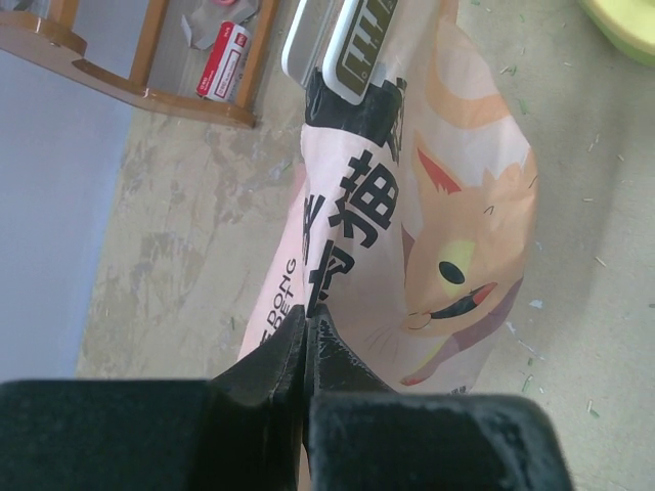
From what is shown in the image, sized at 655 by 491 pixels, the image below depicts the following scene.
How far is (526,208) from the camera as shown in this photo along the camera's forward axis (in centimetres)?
17.0

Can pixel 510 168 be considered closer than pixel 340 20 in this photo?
No

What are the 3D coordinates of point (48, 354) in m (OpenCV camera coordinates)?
(-0.350, 0.130, 0.484)

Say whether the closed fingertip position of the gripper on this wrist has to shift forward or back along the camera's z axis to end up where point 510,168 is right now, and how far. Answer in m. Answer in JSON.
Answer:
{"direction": "forward", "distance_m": 0.021}

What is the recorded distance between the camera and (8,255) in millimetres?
426

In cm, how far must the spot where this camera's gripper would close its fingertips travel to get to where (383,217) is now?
4.6

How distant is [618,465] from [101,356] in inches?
19.64

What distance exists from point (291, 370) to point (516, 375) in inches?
8.44

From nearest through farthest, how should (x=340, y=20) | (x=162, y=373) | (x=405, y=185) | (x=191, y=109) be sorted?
(x=340, y=20), (x=405, y=185), (x=191, y=109), (x=162, y=373)

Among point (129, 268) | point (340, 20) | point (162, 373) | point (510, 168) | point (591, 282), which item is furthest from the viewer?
point (129, 268)

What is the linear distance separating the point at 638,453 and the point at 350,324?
202mm

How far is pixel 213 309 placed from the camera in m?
0.384

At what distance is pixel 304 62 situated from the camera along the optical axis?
121 millimetres

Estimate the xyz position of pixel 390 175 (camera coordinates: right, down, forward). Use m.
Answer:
(0.019, -0.024, 0.129)

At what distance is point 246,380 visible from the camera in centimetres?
8.2

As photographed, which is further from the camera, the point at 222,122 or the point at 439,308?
the point at 222,122

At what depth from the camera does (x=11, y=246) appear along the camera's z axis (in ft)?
1.400

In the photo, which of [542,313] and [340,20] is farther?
[542,313]

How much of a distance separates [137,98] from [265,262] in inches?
8.15

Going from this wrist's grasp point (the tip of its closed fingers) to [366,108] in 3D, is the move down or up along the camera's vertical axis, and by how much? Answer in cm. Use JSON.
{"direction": "up", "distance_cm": 6.8}

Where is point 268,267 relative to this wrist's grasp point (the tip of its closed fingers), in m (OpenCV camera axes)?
(-0.049, -0.008, 0.208)

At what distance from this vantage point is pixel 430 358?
18.1 centimetres

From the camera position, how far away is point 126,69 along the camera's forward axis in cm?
46.0

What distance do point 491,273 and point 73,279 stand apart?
19.79 inches

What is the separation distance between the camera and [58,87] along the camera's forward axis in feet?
1.402

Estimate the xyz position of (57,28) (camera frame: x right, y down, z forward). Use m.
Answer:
(-0.179, -0.143, 0.256)

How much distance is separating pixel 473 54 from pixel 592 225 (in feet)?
0.453
